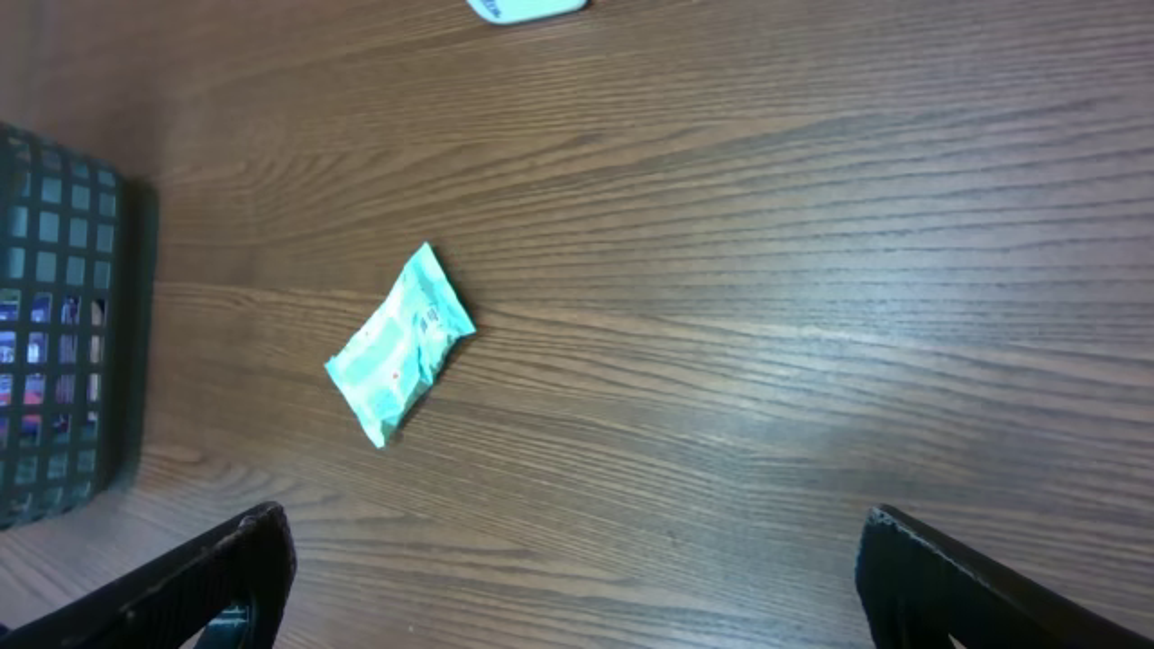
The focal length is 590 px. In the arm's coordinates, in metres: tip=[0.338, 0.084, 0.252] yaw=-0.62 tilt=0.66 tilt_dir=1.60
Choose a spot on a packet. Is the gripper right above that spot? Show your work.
Packet: at (390, 359)
Going straight down, the gripper lands at: (768, 420)
Offset right in the image ≈ -0.261 m
Offset up in the image ≈ 0.033 m
Image right, in the arm's axes = (cos(yaw), sin(yaw)) = (cos(-0.62), sin(-0.62)) = (0.814, -0.581)
Image up, in the arm's axes = (-sin(yaw), cos(yaw)) = (0.581, 0.814)
Move = offset right * image right + offset up * image up = -0.261 * (0.814, -0.581) + 0.033 * (0.581, 0.814) = (-0.193, 0.179) m
Target = tip + move = (0.338, 0.084) + (-0.193, 0.179) = (0.145, 0.263) m
Distance to move = sqrt((-0.193)^2 + 0.179^2) = 0.263 m
Lined up (within 0.02 m)? 0.263 >= 0.02, so no
